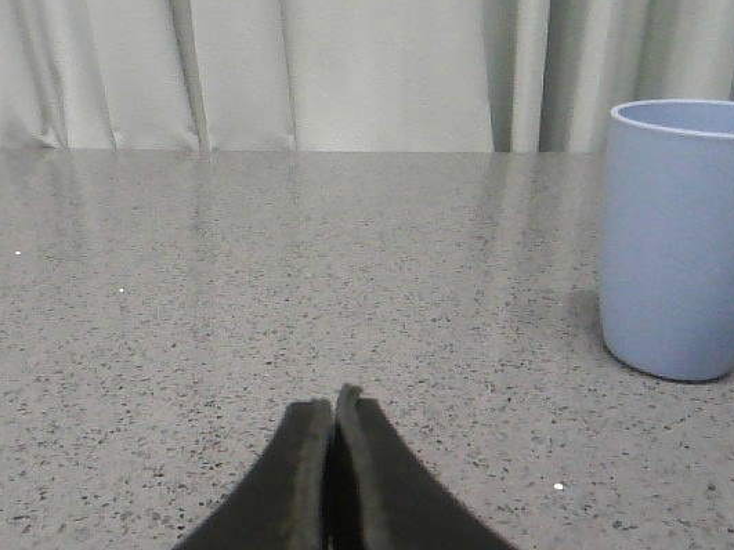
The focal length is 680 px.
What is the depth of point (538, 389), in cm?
28.1
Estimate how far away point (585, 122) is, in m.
0.668
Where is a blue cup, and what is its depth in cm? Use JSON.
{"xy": [689, 235], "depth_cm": 25.2}
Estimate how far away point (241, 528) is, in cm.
7.6
